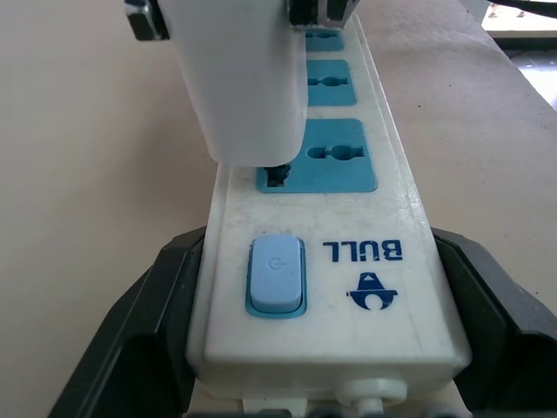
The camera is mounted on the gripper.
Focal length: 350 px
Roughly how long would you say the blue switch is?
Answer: Measured along its longest side, the blue switch is about 0.019 meters.
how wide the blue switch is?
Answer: The blue switch has a width of 0.013 meters.
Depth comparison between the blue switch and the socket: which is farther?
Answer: In terms of distance to the camera, between the blue switch and the socket the larger belongs to the socket.
